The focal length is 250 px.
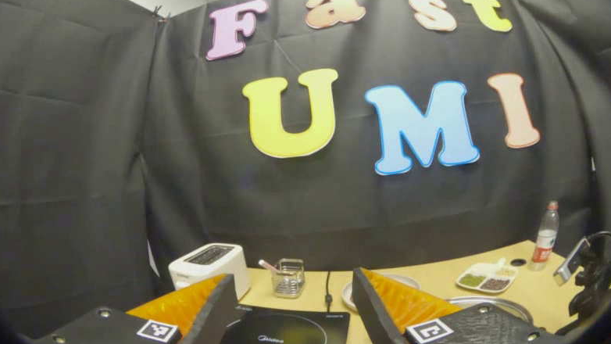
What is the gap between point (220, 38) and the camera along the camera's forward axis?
94.2cm

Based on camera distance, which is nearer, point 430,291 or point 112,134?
point 430,291

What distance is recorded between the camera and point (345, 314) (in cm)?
45.2

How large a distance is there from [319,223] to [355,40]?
2.557 feet

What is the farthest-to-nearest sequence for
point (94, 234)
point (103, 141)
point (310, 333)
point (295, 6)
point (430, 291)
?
point (295, 6) > point (103, 141) > point (94, 234) > point (430, 291) > point (310, 333)

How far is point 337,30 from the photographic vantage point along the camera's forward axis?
32.66 inches

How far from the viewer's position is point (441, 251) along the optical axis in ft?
2.406

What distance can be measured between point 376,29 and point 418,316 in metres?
1.023

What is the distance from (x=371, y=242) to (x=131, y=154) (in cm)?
101.5

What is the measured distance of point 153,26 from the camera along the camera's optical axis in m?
1.030

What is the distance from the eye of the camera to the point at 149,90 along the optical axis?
96.3cm

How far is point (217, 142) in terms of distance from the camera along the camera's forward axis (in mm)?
890

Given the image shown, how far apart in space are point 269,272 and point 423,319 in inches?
32.37

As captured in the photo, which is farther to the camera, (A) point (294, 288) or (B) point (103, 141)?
(B) point (103, 141)

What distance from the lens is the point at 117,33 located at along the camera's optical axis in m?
0.802

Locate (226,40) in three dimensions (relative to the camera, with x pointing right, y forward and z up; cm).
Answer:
(-35.2, 93.4, 66.5)

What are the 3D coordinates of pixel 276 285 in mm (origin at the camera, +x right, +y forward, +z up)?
(-80, 653, -376)

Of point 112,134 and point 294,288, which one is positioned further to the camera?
point 112,134

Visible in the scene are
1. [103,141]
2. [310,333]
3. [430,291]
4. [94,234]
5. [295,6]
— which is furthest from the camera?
[295,6]

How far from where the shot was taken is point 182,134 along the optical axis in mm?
914

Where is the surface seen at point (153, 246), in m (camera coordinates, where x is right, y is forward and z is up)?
(-0.681, 0.940, -0.404)

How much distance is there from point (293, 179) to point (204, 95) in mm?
535

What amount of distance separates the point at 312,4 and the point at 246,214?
103.0 centimetres
